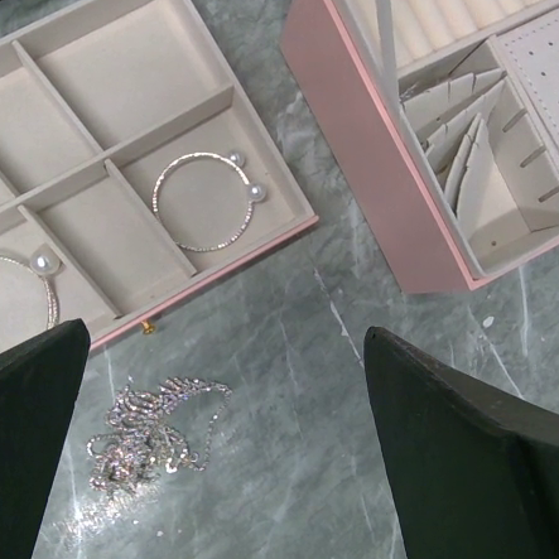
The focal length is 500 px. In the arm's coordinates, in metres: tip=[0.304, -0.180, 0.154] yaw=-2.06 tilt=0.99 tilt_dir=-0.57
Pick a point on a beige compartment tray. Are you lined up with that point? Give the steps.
Beige compartment tray: at (119, 66)
Where the gripper would land if it went straight down: (206, 331)
Error right in the picture ≈ -0.053 m
Error up in the picture ≈ 0.153 m
Picture right, in the arm's axes = (cos(yaw), sin(yaw)) = (cos(-2.06), sin(-2.06)) = (-0.470, -0.883)
Picture up, in the arm's axes = (-sin(yaw), cos(yaw)) = (0.883, -0.470)
Move = error right * picture right + error up * picture up = -0.053 * (-0.470, -0.883) + 0.153 * (0.883, -0.470) = (0.160, -0.025) m
New position = tip + move = (0.304, -0.180) + (0.160, -0.025) = (0.464, -0.205) m
Distance to move = sqrt(0.160^2 + (-0.025)^2) = 0.162 m
Lined up (within 0.02 m)? 0.162 >= 0.02, so no
